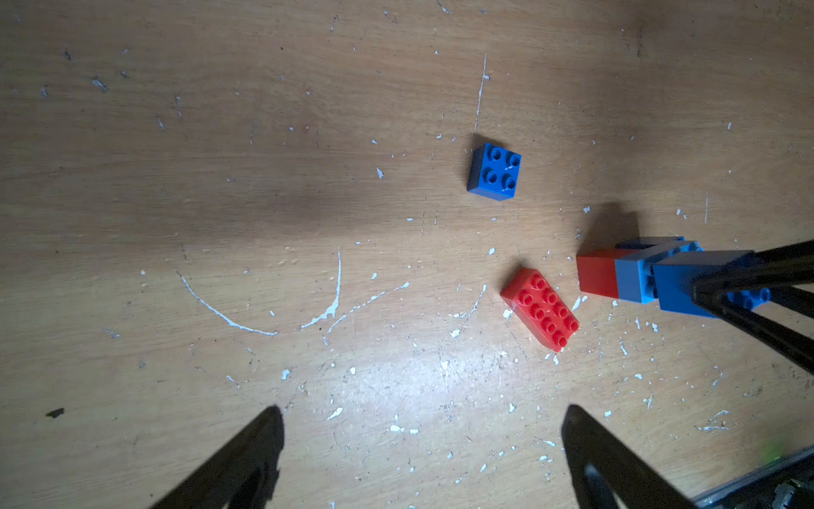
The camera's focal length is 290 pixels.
Input: Should the red block near 530,295 be moved right or left so that it lands in the horizontal middle of the photo?
Options: right | left
Output: left
Input: To avoid the dark blue square lego brick near 496,163, does the gripper need to move down or up in the image?
Options: up | down
Output: down
Input: Is the dark blue square lego brick near 496,163 currently left of the gripper?
Options: No | Yes
Output: No
